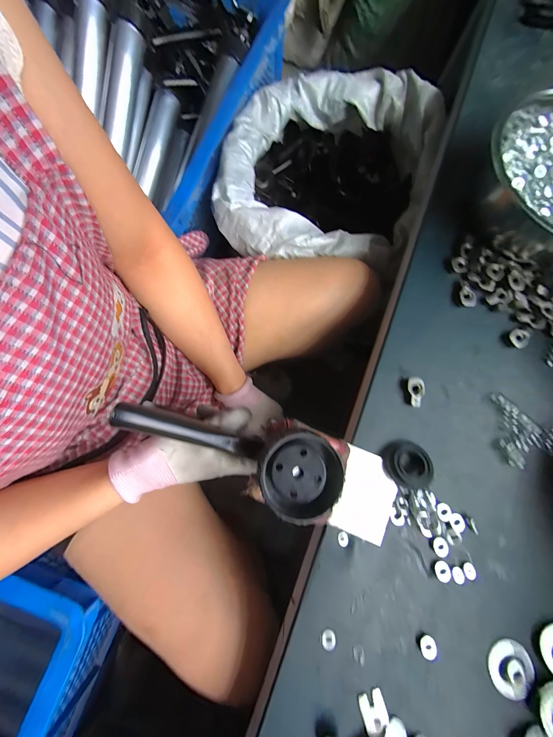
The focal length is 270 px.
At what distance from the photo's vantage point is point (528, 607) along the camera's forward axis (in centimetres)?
25.1

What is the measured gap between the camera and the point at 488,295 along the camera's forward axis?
0.300 m

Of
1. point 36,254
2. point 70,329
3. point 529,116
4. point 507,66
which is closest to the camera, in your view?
point 36,254

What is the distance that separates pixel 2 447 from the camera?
7.12 inches

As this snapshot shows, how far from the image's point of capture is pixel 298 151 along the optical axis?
52.6 centimetres

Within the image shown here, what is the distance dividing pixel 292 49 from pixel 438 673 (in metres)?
1.743

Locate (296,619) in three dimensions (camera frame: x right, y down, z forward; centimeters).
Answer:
(1.9, 23.0, 24.9)

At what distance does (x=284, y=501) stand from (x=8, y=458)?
0.198 metres

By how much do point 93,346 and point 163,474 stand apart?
130mm

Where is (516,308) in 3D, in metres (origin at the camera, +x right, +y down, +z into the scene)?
(0.262, -0.065, 0.296)

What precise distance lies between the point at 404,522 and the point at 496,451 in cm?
12.4

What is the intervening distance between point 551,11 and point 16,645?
138.8cm

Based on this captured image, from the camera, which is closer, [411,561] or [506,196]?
[411,561]

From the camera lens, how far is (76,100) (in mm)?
196

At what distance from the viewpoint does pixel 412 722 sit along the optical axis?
23.3cm

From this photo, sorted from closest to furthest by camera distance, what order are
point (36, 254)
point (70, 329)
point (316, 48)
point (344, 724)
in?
point (36, 254), point (70, 329), point (344, 724), point (316, 48)

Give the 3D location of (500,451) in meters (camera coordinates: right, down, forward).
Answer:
(0.229, 0.085, 0.277)

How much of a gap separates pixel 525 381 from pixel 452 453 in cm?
11.6

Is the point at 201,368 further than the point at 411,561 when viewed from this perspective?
Yes

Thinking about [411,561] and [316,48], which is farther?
[316,48]

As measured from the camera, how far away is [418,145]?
0.446 meters

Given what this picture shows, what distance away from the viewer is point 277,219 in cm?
39.8

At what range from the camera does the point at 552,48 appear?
348 mm
